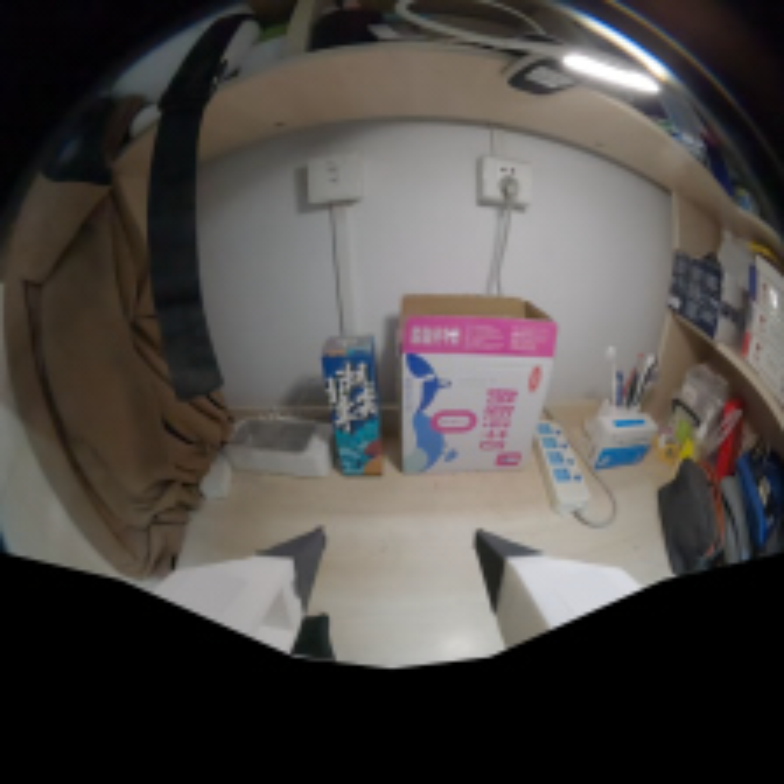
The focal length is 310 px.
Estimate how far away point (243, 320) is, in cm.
56.9
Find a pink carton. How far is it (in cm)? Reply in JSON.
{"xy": [474, 376], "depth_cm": 41.2}
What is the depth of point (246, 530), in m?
0.42
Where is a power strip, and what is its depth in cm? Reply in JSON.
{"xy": [568, 488], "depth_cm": 42.3}
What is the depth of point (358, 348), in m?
0.42
